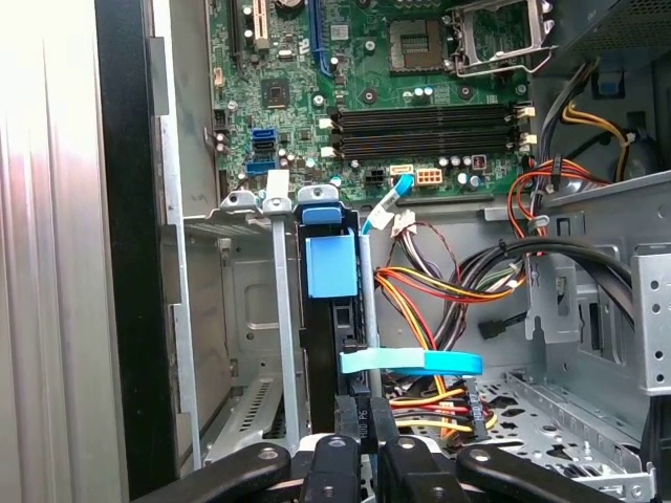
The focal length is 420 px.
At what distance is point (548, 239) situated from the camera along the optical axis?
0.264 metres

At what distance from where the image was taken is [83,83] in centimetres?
33.5

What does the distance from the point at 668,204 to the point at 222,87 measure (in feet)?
0.967

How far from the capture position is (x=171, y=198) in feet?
0.549

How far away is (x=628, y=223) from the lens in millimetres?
226

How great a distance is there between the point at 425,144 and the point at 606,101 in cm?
15.8

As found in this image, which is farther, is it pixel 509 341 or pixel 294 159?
pixel 509 341

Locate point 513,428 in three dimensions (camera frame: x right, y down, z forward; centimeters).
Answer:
(10.7, 10.3, 24.8)

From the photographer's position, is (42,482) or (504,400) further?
(42,482)

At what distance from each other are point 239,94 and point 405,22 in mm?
140

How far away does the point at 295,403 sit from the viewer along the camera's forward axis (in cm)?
18.2

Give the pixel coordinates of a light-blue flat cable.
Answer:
(411, 364)

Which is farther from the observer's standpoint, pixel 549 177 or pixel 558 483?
pixel 549 177

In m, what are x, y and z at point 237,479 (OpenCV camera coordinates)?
(-0.022, 0.050, 0.092)

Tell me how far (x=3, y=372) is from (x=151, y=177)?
0.290 meters

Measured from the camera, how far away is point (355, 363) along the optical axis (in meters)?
0.170

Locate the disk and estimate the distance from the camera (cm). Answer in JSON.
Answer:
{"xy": [332, 314], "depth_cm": 18.3}

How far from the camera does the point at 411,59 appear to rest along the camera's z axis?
32.0cm

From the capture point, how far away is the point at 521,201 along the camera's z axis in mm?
320
